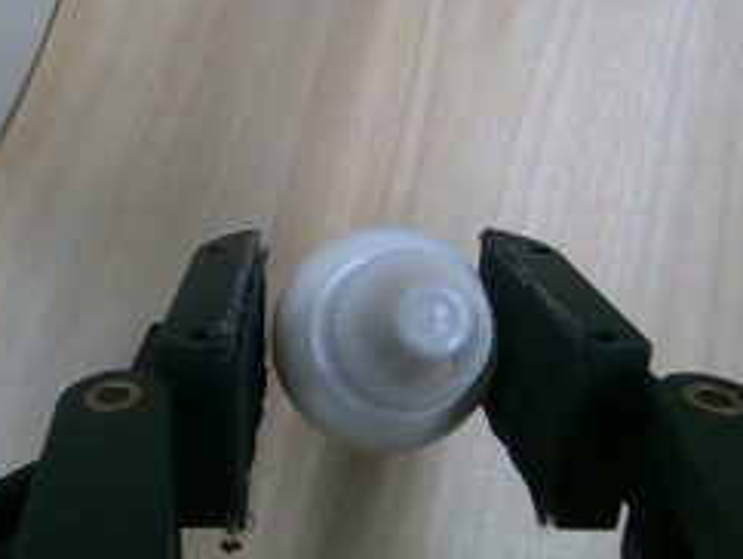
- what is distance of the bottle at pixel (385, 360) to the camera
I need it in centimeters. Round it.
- roughly 8 centimeters
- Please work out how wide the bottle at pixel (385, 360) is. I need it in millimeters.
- roughly 29 millimeters
